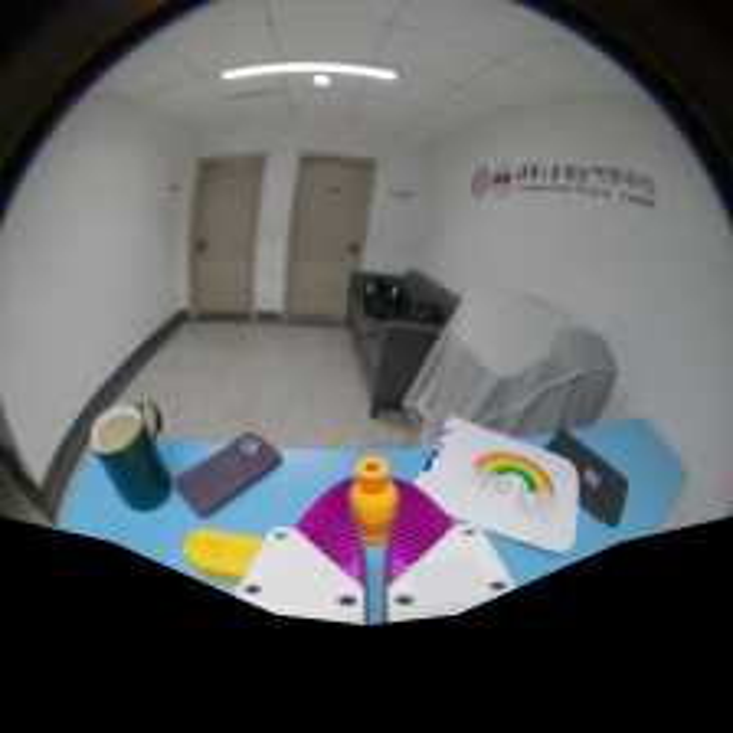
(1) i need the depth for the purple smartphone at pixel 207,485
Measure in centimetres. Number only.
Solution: 32.6
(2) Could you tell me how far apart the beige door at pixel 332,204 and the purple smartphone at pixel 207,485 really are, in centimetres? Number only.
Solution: 336.8
